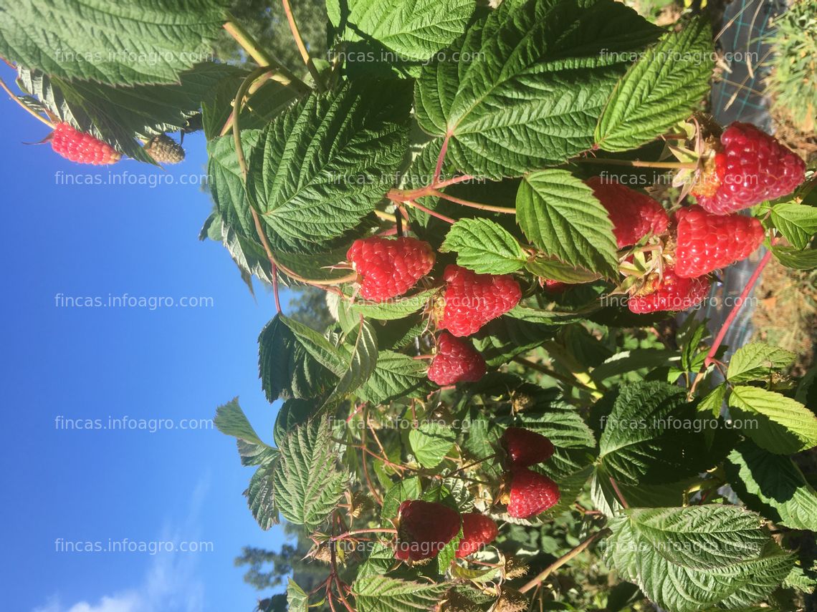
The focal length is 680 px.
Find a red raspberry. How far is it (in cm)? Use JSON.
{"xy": [751, 170], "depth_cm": 14.1}
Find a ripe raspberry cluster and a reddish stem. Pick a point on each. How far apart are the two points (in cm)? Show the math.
Ripe raspberry cluster: pixel (457, 299), depth ≈ 18.0 cm
Reddish stem: pixel (731, 318), depth ≈ 20.5 cm
Gap across the image ≈ 8.5 cm
Depth gap = 20.5 − 18.0 = 2.5 cm
Straight-line distance = √(gap across the image² + depth gap²) = √(8.5² + 2.5²) = 8.9 cm
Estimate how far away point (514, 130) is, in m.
0.15
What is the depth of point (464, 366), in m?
0.21
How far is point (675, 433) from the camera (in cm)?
21.7
